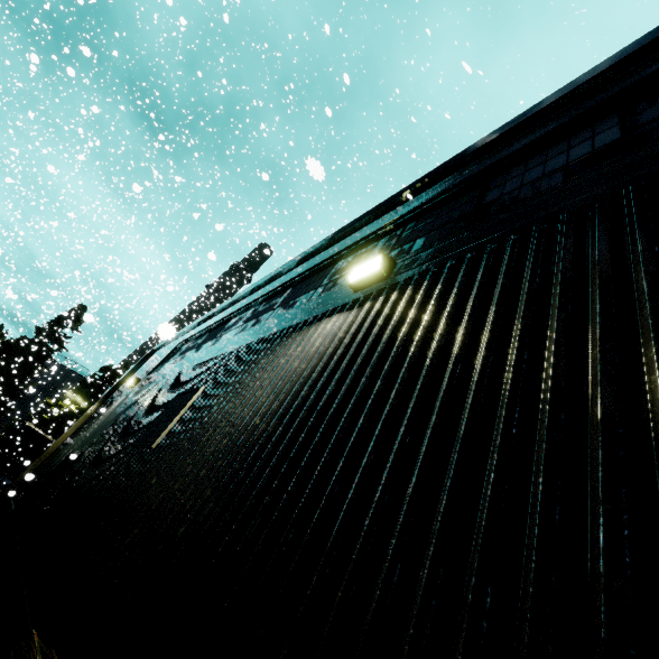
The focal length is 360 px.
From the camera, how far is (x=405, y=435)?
175 centimetres

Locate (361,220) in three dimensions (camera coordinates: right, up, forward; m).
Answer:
(0.54, 1.83, 6.04)

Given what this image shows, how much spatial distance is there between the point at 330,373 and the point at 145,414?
4999 mm

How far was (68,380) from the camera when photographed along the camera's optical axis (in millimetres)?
47185

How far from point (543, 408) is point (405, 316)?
1404mm

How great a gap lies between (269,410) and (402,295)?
4.87 feet

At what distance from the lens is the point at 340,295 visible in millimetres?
4138

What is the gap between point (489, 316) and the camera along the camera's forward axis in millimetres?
2026

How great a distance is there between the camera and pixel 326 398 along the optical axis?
2.54m

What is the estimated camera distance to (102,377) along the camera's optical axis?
143 feet

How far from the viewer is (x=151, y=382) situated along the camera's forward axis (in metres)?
8.73

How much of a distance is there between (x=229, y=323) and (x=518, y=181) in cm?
687

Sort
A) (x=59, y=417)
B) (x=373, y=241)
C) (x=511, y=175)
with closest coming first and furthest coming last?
(x=511, y=175) → (x=373, y=241) → (x=59, y=417)

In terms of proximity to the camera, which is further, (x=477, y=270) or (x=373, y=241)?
(x=373, y=241)

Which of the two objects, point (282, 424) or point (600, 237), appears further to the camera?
point (282, 424)

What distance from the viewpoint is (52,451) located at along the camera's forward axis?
1139 cm

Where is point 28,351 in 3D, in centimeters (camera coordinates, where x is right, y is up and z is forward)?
(-3541, -260, 4257)

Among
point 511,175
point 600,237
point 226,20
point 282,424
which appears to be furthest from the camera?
point 226,20

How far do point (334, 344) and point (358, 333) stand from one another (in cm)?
27

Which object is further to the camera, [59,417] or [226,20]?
[59,417]

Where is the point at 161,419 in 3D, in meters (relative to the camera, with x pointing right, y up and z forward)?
(-2.41, -1.30, 5.16)

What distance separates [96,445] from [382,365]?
23.9ft

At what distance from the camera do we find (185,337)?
11.2 m
